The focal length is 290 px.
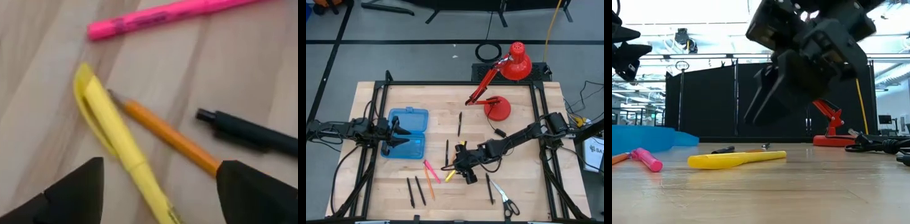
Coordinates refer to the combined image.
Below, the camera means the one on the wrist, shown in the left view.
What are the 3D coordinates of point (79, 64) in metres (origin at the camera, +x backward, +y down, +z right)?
(-0.167, -0.027, -0.041)

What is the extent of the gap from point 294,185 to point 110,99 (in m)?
0.105

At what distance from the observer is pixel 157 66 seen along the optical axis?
0.171 metres

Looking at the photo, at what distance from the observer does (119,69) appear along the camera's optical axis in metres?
0.168

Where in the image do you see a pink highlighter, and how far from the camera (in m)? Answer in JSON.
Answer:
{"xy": [192, 7], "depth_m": 0.181}

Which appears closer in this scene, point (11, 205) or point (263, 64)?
point (11, 205)

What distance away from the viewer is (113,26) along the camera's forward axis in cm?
17.2

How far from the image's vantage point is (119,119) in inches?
5.86

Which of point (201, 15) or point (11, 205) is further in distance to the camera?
point (201, 15)

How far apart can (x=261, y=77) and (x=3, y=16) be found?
0.160 meters

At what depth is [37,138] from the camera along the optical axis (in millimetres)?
149

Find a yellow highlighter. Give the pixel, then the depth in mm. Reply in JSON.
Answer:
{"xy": [130, 157], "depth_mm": 143}

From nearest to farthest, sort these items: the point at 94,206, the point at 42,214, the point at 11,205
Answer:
the point at 42,214 → the point at 94,206 → the point at 11,205

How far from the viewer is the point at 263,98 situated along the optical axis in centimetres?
16.9

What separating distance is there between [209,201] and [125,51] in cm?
9.6

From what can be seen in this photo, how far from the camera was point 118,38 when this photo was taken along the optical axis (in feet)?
0.577

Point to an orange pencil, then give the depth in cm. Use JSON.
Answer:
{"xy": [170, 138], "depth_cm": 15.2}

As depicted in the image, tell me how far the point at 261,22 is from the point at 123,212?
0.143m

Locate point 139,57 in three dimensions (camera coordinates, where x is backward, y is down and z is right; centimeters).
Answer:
(-17.2, -3.2, -0.6)

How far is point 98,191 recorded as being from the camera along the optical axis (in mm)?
91
